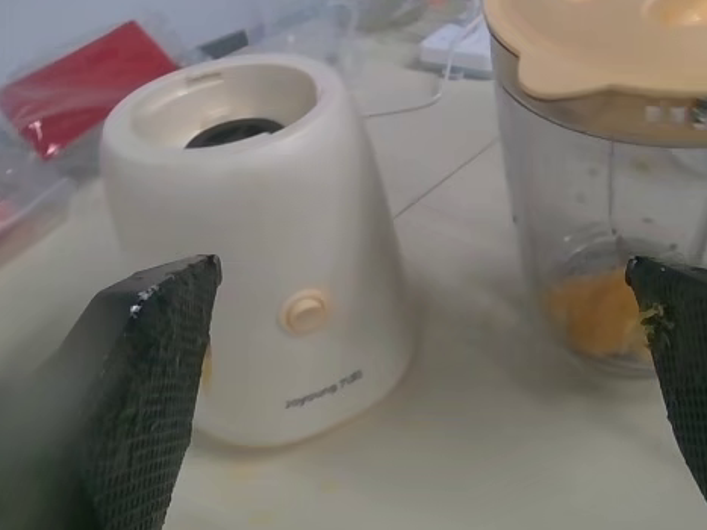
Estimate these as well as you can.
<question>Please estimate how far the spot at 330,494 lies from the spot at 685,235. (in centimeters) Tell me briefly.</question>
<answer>About 18.1 cm apart.</answer>
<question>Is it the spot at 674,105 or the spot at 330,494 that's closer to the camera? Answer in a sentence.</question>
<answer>The nearer one is the spot at 674,105.</answer>
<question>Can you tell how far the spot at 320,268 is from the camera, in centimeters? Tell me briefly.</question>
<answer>23.6 cm, roughly.</answer>
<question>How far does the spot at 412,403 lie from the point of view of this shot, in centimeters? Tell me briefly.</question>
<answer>29.7 cm from the camera.</answer>
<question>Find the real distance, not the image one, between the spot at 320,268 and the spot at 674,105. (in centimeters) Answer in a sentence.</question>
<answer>The distance is about 13.6 cm.</answer>
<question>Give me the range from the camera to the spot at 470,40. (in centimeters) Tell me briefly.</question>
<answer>57.5 cm or so.</answer>
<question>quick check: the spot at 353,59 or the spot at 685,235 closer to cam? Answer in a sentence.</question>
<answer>The spot at 685,235 is nearer the lens.</answer>
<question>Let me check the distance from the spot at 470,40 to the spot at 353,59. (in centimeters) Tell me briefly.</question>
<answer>Around 12.8 cm, point to point.</answer>
